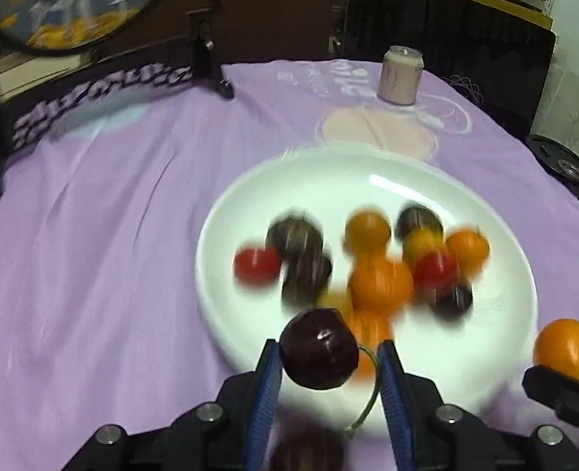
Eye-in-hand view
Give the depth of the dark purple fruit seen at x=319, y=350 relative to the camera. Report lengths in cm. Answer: The dark purple fruit seen at x=319, y=350 sits about 10.6 cm away.
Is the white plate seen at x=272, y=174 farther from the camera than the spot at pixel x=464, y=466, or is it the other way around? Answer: That's the white plate seen at x=272, y=174.
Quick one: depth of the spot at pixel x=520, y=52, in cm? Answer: I'd estimate 104.7 cm.
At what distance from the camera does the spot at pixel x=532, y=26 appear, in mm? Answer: Depth: 959 mm.
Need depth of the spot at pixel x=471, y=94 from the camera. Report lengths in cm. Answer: Its depth is about 117.1 cm.
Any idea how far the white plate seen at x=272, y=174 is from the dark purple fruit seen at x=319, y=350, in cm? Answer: approx 21.6 cm
